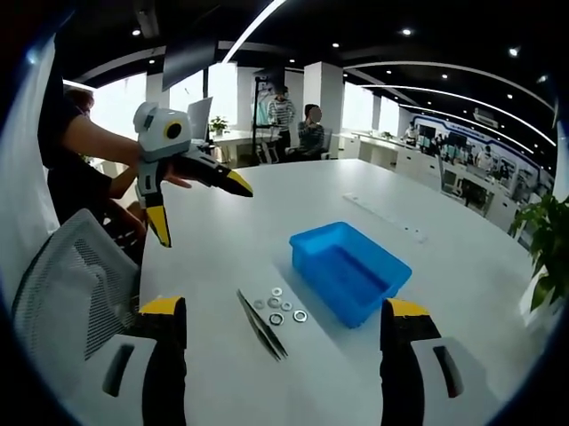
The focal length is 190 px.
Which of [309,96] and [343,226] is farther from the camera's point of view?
[309,96]

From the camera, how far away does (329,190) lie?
24.62 inches

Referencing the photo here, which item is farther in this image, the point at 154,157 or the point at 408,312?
the point at 154,157

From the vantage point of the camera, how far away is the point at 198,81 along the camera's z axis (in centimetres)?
299.2

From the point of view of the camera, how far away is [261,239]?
372mm

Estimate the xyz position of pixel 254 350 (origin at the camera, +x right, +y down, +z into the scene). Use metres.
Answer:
(-0.036, 0.156, 0.177)

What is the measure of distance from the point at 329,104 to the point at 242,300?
460.2 cm

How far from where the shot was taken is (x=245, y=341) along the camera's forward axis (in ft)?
0.613

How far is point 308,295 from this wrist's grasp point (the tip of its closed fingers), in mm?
144

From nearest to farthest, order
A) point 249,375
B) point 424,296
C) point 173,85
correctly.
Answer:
point 249,375
point 424,296
point 173,85

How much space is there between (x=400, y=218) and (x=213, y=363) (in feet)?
1.775

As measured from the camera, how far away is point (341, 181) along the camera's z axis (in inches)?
28.33

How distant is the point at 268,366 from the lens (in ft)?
0.524

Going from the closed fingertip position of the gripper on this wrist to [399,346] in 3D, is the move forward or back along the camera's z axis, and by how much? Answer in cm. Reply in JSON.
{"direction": "back", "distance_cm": 7.0}

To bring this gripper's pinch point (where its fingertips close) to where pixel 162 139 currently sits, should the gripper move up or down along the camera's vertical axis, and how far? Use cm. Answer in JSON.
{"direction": "up", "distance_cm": 16.1}

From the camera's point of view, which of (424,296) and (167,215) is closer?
(424,296)

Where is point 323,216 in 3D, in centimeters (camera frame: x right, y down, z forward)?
(9.3, 0.0, 46.0)

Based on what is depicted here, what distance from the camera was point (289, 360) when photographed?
0.167 metres

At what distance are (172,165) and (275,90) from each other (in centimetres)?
186.9

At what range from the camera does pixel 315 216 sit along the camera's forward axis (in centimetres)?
45.8

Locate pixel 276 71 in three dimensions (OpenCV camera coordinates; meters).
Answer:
(-0.090, -1.501, 1.508)

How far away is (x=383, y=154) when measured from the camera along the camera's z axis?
9.976ft

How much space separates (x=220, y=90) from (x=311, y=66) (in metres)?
2.215

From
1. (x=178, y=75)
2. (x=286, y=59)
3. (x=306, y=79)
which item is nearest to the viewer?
(x=178, y=75)

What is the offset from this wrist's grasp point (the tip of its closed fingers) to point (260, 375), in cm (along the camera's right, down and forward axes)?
(-3.2, 11.1, 2.3)

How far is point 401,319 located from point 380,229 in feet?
1.264

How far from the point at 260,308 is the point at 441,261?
1.274 feet
